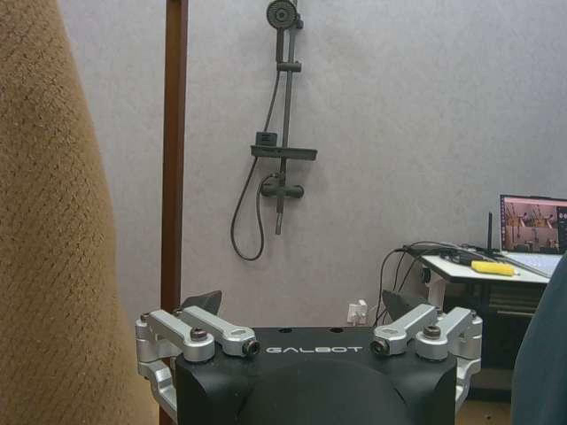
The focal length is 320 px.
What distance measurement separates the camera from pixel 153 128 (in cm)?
145.9

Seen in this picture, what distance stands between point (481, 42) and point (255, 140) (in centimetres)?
106.5

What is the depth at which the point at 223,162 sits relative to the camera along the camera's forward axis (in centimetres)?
146.3

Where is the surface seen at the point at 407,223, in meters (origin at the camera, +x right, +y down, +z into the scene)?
(0.595, 0.061, 1.460)

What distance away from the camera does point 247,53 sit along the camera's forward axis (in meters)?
1.41

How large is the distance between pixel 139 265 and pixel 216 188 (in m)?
0.54

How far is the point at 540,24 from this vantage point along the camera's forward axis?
1.35 meters

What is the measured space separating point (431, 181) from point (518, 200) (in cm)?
33.1

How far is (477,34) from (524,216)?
2.627 feet

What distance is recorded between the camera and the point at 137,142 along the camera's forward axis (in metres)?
1.47

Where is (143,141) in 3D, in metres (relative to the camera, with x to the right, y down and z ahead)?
(-0.616, -0.317, 1.467)

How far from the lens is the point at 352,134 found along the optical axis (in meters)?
1.43

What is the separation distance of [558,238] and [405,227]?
1.901 ft

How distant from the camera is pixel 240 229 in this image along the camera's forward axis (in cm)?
149.4

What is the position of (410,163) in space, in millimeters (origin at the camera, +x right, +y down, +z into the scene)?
(596, -209, 1433)

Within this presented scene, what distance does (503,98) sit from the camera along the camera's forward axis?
1.39m

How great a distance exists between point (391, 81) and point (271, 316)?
3.957 feet

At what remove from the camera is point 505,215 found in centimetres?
126.1
